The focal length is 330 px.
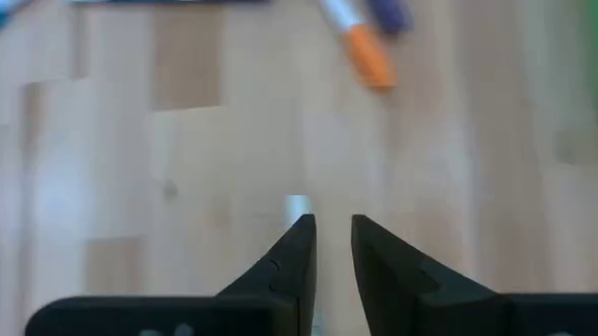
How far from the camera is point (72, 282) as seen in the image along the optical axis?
0.19m

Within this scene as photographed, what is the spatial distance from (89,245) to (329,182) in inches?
5.72

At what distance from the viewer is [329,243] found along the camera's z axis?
0.18 meters

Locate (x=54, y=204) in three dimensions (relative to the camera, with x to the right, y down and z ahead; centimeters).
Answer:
(-14.8, 2.2, 19.7)

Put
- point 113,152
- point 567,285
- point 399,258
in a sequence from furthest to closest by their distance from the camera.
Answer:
point 113,152, point 567,285, point 399,258

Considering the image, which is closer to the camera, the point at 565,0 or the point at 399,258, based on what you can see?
the point at 399,258

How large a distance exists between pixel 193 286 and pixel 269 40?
146mm

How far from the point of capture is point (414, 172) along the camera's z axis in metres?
0.17

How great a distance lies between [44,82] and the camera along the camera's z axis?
206mm

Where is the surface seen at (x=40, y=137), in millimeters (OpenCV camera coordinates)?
(-160, -19, 202)

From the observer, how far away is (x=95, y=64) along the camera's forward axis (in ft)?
0.67

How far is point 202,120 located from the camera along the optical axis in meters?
0.19

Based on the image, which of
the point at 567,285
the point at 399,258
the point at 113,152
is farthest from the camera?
the point at 113,152

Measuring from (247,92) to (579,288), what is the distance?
20.0 cm

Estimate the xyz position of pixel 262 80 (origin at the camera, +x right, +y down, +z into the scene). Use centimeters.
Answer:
(-2.1, -5.0, 18.9)

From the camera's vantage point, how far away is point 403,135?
0.18 metres

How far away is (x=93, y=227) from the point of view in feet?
0.63

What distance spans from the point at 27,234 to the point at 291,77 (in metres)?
0.18

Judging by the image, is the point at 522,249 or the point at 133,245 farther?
the point at 133,245

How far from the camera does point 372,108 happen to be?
0.591 feet

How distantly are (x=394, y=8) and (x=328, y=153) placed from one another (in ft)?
0.28

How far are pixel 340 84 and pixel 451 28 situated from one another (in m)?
0.07
